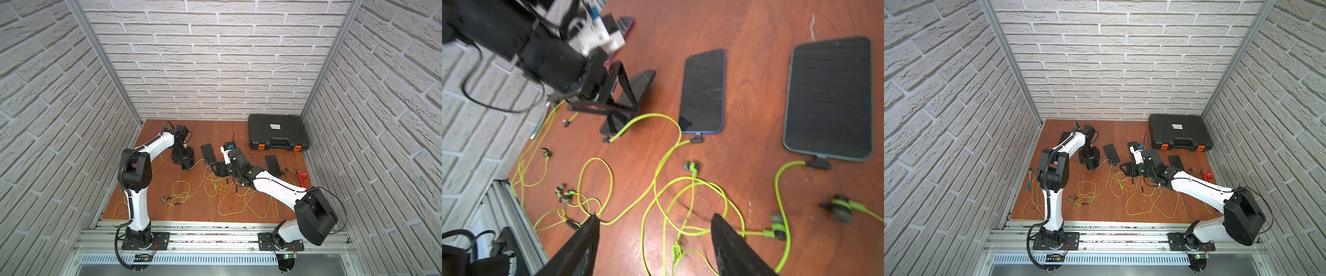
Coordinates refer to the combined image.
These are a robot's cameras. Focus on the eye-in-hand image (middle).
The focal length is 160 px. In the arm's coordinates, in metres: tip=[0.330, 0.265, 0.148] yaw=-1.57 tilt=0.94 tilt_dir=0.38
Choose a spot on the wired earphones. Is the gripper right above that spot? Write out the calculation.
Wired earphones: pixel (652, 115)
Going straight down, the gripper lands at: (701, 213)
Offset right in the picture ~ -0.076 m
Offset up in the picture ~ 0.155 m
Picture right, in the arm's axes = (cos(yaw), sin(yaw)) = (cos(-1.57), sin(-1.57)) = (0.001, -1.000)
Picture up, in the arm's axes = (-sin(yaw), cos(yaw)) = (1.000, 0.001)
Move = offset right * picture right + offset up * picture up = -0.076 * (0.001, -1.000) + 0.155 * (1.000, 0.001) = (0.155, 0.076) m
Target = tip + move = (0.330, 0.265) + (0.155, 0.076) = (0.485, 0.341) m
Distance to move = sqrt(0.155**2 + 0.076**2) = 0.173 m
Lined up (within 0.02 m)? 0.173 >= 0.02, so no
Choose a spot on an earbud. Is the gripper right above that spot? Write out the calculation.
Earbud: pixel (690, 166)
Going straight down, the gripper lands at: (701, 213)
Offset right in the picture ~ -0.007 m
Offset up in the picture ~ 0.057 m
Picture right, in the arm's axes = (cos(yaw), sin(yaw)) = (cos(-1.57), sin(-1.57)) = (0.001, -1.000)
Picture up, in the arm's axes = (-sin(yaw), cos(yaw)) = (1.000, 0.001)
Move = offset right * picture right + offset up * picture up = -0.007 * (0.001, -1.000) + 0.057 * (1.000, 0.001) = (0.057, 0.007) m
Target = tip + move = (0.330, 0.265) + (0.057, 0.007) = (0.387, 0.272) m
Distance to move = sqrt(0.057**2 + 0.007**2) = 0.057 m
Lined up (within 0.02 m)? 0.057 >= 0.02, so no
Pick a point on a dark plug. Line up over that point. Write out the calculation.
Dark plug: pixel (606, 140)
Going straight down, the gripper lands at: (701, 213)
Offset right in the picture ~ -0.167 m
Offset up in the picture ~ 0.116 m
Picture right, in the arm's axes = (cos(yaw), sin(yaw)) = (cos(-1.57), sin(-1.57)) = (0.001, -1.000)
Picture up, in the arm's axes = (-sin(yaw), cos(yaw)) = (1.000, 0.001)
Move = offset right * picture right + offset up * picture up = -0.167 * (0.001, -1.000) + 0.116 * (1.000, 0.001) = (0.116, 0.167) m
Target = tip + move = (0.330, 0.265) + (0.116, 0.167) = (0.446, 0.432) m
Distance to move = sqrt(0.116**2 + 0.167**2) = 0.203 m
Lined up before the move (within 0.02 m)? 0.203 >= 0.02, so no
